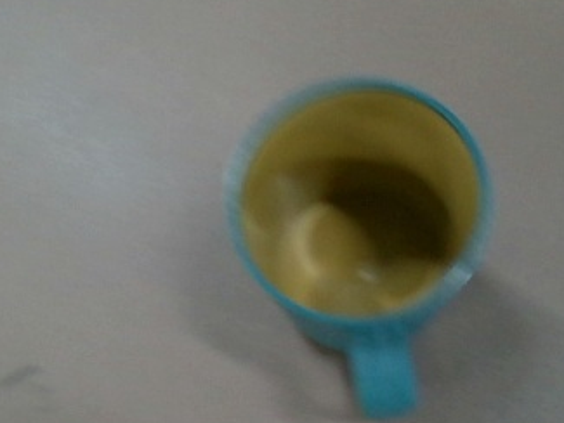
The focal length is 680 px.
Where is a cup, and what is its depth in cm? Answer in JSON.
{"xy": [356, 189], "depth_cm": 29.8}
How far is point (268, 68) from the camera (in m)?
0.34
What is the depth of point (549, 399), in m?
0.28
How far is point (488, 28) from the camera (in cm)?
32.8
